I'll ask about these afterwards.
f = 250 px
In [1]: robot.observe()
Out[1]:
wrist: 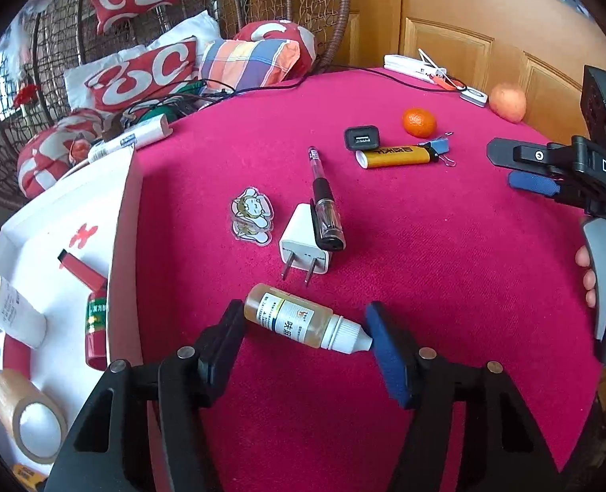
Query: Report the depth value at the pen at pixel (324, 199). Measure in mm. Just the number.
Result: 123
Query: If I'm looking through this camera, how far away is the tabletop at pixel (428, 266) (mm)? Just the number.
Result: 137
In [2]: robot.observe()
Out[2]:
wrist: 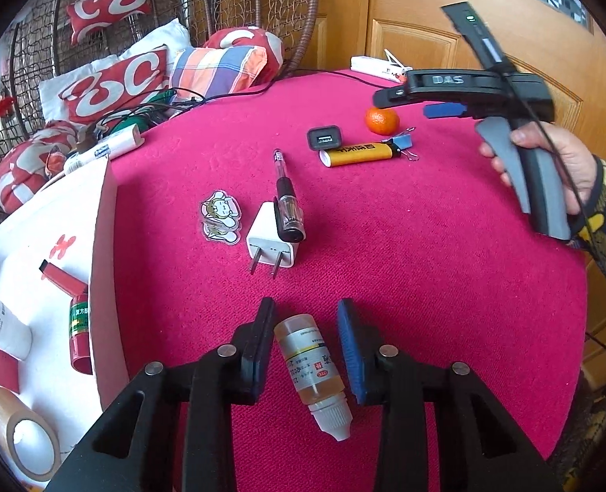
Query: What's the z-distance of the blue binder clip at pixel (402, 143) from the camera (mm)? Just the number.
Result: 227
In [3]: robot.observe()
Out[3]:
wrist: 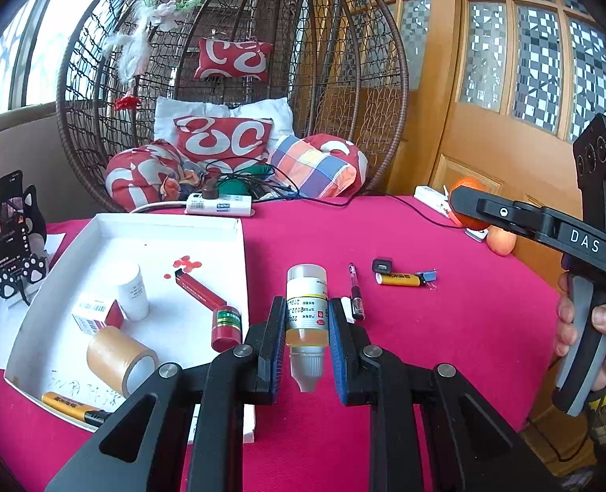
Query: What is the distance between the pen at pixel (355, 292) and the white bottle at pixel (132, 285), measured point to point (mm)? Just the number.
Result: 237
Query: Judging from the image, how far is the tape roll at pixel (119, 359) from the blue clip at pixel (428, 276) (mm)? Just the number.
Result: 404
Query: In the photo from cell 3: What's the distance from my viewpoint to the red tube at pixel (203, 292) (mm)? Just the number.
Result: 251
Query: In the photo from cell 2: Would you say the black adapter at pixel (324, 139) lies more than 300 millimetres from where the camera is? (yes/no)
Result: No
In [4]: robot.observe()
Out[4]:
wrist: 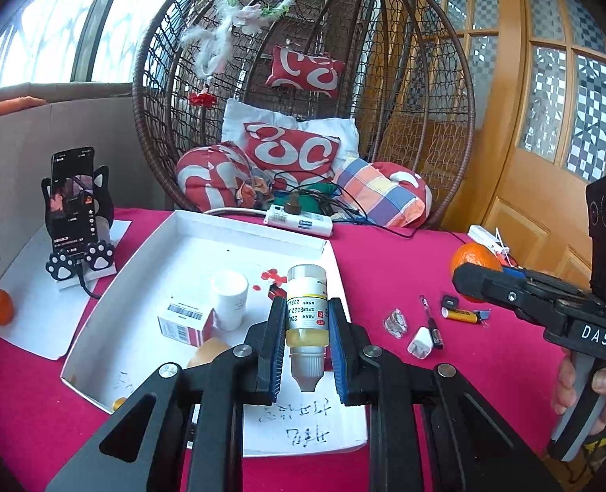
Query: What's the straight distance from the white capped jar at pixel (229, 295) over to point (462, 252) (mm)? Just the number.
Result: 188
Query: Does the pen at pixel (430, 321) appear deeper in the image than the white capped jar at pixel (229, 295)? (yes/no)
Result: Yes
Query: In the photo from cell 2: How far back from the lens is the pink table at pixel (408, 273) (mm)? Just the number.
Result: 141
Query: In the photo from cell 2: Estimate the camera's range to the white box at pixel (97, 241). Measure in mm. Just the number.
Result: 113
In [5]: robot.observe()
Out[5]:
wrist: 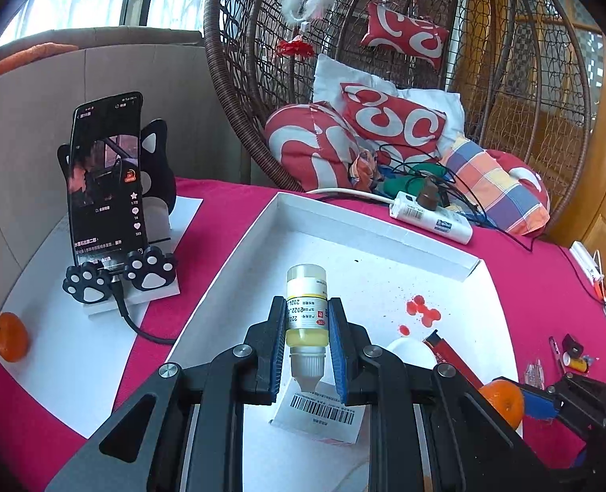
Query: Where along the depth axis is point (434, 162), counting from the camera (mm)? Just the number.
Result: 648
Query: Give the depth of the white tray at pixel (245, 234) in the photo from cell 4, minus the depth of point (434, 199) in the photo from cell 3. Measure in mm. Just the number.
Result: -279
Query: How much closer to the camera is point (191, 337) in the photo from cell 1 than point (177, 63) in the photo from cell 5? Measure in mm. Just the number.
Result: 274
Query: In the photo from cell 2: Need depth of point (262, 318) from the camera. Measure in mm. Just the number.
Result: 95
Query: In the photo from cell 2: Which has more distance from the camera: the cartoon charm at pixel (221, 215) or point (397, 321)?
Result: cartoon charm at pixel (221, 215)
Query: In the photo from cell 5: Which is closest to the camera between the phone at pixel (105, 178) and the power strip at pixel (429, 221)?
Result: phone
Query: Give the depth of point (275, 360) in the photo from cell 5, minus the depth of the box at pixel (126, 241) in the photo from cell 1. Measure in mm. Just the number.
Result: -53
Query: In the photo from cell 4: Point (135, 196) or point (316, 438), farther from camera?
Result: point (135, 196)
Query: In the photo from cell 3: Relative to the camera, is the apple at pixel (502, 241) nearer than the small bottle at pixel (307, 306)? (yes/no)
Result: No
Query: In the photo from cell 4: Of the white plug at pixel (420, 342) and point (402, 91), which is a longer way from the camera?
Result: point (402, 91)
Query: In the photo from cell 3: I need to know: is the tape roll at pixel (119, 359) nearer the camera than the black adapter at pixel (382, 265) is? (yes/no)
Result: Yes
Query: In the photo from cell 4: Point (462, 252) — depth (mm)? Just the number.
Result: 129
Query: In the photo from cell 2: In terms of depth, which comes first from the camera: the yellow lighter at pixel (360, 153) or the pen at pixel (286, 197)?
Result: pen
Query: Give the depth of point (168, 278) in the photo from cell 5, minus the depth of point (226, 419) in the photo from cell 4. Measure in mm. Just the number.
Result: 123
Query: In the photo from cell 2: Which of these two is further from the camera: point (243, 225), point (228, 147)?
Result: point (228, 147)
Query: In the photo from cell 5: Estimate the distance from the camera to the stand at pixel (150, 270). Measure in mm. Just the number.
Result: 159
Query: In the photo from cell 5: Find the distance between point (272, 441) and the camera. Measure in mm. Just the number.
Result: 116
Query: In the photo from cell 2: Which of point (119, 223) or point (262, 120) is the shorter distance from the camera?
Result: point (119, 223)
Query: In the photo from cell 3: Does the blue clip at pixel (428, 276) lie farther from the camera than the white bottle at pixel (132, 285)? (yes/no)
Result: Yes
